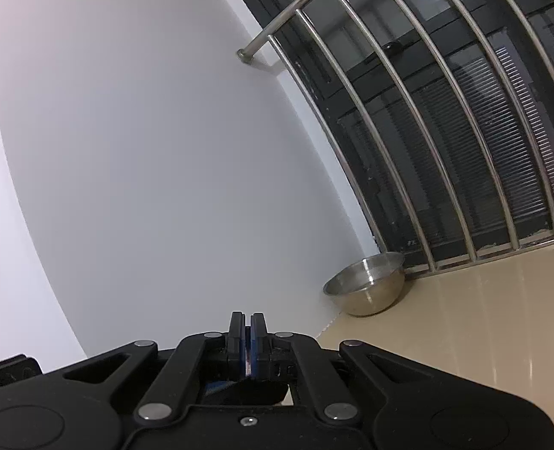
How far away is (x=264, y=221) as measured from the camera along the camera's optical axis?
742mm

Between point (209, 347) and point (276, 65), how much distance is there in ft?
3.17

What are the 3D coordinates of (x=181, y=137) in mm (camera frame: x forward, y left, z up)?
(651, 204, 194)

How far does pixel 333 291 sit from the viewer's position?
2.632ft

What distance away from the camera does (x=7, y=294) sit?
394 millimetres

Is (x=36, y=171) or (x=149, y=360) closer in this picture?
(x=149, y=360)

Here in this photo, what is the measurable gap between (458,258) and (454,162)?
238 millimetres

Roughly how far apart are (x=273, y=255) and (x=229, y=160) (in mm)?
241

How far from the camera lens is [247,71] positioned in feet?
2.78

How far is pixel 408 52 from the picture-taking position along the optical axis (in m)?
0.66

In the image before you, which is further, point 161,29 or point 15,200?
point 161,29

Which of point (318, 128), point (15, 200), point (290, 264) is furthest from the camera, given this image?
point (318, 128)

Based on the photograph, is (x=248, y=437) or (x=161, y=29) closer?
(x=248, y=437)

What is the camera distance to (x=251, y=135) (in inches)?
31.11

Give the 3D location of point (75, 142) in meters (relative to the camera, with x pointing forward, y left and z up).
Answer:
(0.490, 0.370, 0.162)

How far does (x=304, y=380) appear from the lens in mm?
69

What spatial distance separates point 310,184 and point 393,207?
0.790 feet

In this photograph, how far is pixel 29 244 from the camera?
406mm

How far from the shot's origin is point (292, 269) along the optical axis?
29.98 inches

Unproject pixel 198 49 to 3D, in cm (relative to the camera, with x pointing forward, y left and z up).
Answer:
(75.5, 20.2, 48.4)

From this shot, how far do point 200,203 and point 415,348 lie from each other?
0.51 m

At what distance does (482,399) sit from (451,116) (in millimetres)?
764

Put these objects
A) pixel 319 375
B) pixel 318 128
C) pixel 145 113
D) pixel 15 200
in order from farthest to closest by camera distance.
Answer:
pixel 318 128, pixel 145 113, pixel 15 200, pixel 319 375
